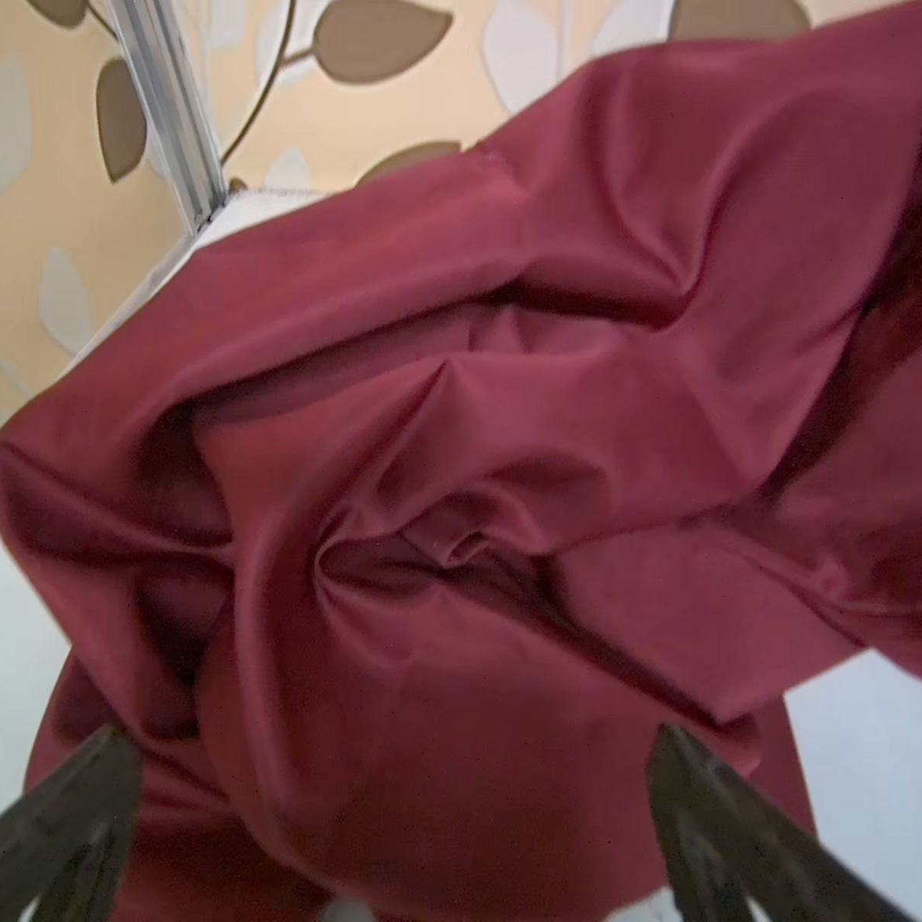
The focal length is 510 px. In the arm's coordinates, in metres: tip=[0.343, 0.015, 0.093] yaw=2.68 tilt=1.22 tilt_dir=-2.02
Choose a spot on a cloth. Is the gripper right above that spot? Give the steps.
Cloth: at (655, 408)
Where the gripper would land: (404, 841)
Error right in the picture ≈ 0.073 m
Error up in the picture ≈ 0.076 m
Picture right, in the arm's axes = (cos(yaw), sin(yaw)) = (cos(2.68), sin(2.68)) = (-0.895, 0.445)
Picture up, in the arm's axes = (-sin(yaw), cos(yaw)) = (-0.445, -0.895)
Move = error right * picture right + error up * picture up = 0.073 * (-0.895, 0.445) + 0.076 * (-0.445, -0.895) = (-0.099, -0.036) m
New position = tip + move = (0.343, 0.015) + (-0.099, -0.036) = (0.244, -0.021) m
Length of the move = sqrt((-0.099)^2 + (-0.036)^2) = 0.105 m
Lined up (within 0.02 m)? 0.105 >= 0.02, so no
